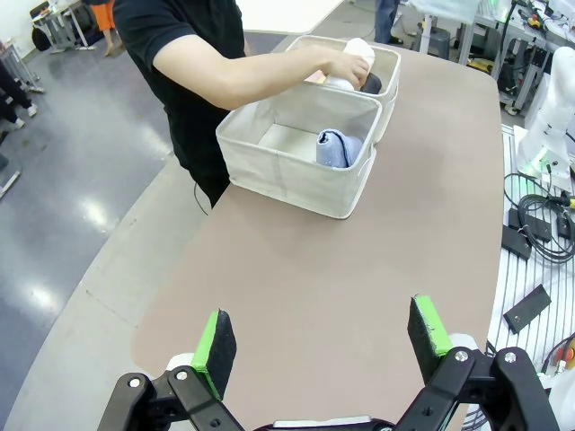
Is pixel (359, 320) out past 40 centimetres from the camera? Yes
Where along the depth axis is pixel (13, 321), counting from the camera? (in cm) Depth: 145.7 centimetres.
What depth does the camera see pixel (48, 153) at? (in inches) Looks like 89.3 inches.
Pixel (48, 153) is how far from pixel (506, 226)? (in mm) Just about 3125 millimetres.
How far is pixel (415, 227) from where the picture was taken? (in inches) 24.1 inches.
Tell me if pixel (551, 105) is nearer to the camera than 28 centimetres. No
